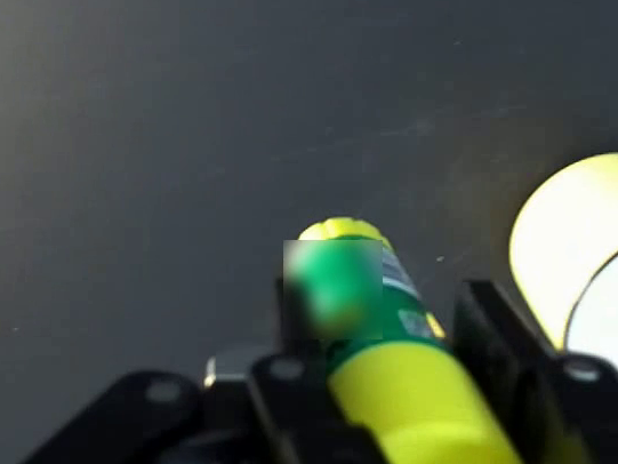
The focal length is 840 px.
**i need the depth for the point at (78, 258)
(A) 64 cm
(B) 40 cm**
(B) 40 cm

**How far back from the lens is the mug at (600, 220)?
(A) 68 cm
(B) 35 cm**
(B) 35 cm

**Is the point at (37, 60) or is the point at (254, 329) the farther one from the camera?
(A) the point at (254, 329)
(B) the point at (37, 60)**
(A) the point at (254, 329)

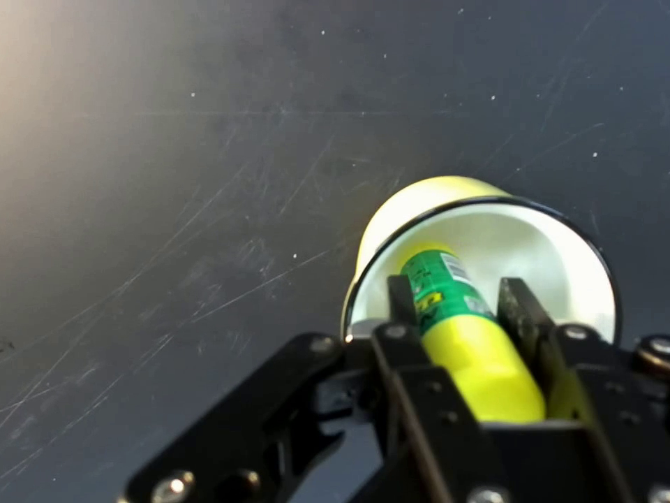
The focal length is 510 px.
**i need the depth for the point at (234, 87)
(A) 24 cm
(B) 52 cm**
(A) 24 cm

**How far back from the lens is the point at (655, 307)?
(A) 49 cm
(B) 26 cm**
(B) 26 cm

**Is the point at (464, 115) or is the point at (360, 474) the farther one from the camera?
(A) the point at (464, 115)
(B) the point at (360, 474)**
(B) the point at (360, 474)

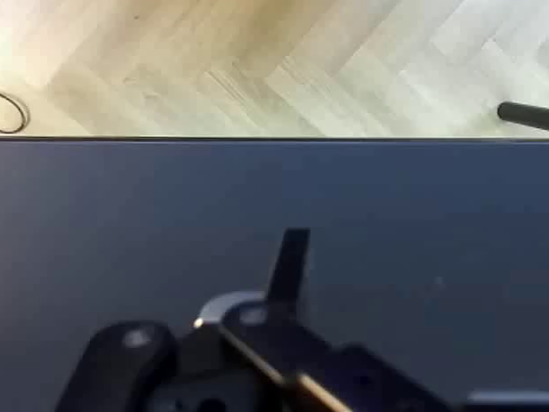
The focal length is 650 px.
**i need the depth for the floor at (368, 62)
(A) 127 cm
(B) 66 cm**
(A) 127 cm

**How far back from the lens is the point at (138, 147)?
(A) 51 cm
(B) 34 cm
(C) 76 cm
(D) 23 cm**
(A) 51 cm

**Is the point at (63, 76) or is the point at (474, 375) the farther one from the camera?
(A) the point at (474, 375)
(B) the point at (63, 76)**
(B) the point at (63, 76)

